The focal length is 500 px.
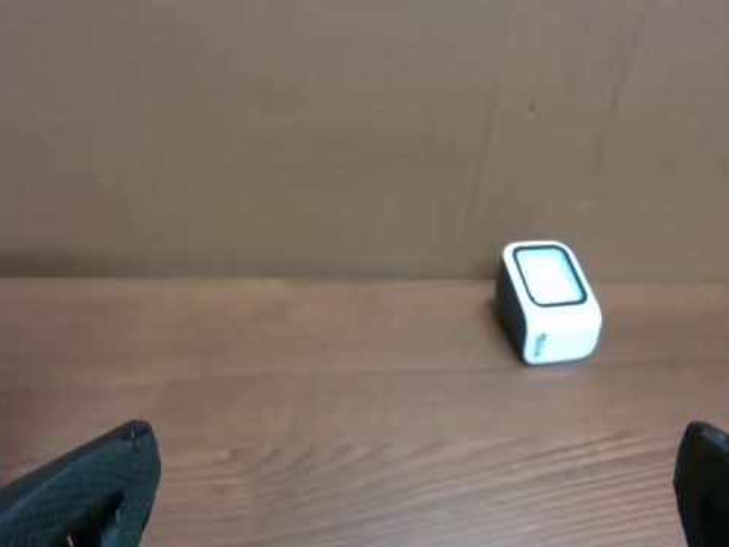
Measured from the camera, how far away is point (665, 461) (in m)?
0.434

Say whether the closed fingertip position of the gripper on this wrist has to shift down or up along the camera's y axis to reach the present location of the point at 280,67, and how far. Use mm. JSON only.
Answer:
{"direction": "up", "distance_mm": 249}

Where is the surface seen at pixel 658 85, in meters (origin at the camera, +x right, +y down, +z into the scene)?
(0.336, -0.215, 0.533)

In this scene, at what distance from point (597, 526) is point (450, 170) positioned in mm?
397

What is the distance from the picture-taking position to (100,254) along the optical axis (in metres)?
0.643

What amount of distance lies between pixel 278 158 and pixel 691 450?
54.7cm

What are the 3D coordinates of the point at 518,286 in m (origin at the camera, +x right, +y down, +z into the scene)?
(0.169, 0.014, 0.529)

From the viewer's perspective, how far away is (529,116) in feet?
1.811

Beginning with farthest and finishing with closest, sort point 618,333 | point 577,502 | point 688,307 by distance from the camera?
point 688,307
point 618,333
point 577,502

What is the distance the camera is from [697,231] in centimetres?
63.8

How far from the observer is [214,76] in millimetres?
529

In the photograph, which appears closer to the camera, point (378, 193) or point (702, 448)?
point (702, 448)

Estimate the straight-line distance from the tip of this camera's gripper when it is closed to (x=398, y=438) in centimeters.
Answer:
37.5

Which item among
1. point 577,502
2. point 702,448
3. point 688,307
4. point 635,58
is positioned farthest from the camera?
point 688,307

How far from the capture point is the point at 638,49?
0.512 m

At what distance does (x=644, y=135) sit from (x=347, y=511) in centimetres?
52.7

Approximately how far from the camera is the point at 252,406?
0.477 metres

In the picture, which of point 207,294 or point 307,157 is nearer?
point 307,157

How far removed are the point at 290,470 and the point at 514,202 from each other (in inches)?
15.95

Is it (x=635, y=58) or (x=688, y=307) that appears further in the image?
(x=688, y=307)

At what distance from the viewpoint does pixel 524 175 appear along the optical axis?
59.1cm

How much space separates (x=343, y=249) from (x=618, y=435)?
38.1 cm

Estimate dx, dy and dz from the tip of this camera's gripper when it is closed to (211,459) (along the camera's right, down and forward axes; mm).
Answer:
(-136, 124, 335)

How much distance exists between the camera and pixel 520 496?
15.91 inches

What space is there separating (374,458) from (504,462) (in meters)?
0.117

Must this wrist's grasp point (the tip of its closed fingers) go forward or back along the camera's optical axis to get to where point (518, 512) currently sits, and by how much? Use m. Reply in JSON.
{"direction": "forward", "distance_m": 0.297}

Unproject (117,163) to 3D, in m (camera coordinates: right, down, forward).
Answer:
(-0.277, -0.124, 0.580)
